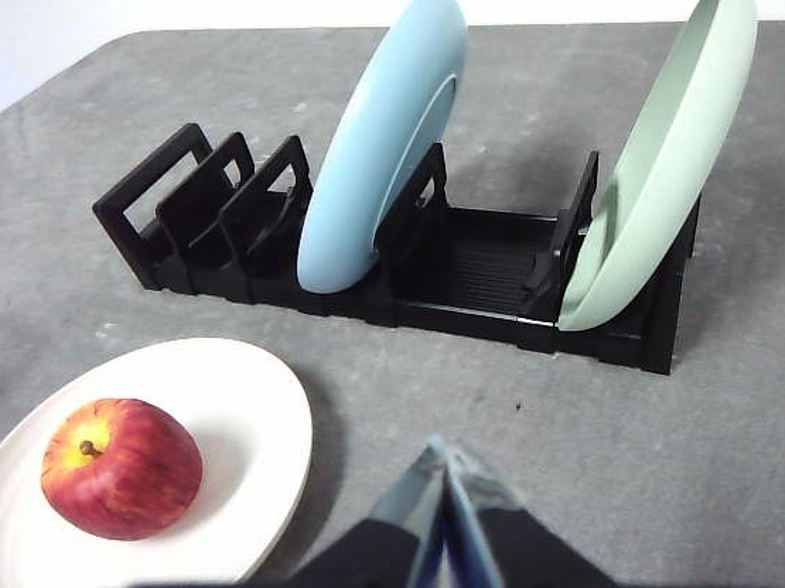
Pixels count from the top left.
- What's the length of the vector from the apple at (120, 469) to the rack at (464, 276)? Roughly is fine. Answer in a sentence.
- A string stretched from the apple at (120, 469) to the rack at (464, 276) would measure 0.25 m.
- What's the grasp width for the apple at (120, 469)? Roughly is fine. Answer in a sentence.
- The width across the apple at (120, 469) works out to 0.08 m.
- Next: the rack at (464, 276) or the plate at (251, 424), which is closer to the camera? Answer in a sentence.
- Comparing how far the rack at (464, 276) and the plate at (251, 424) are from the camera, the nearer is the plate.
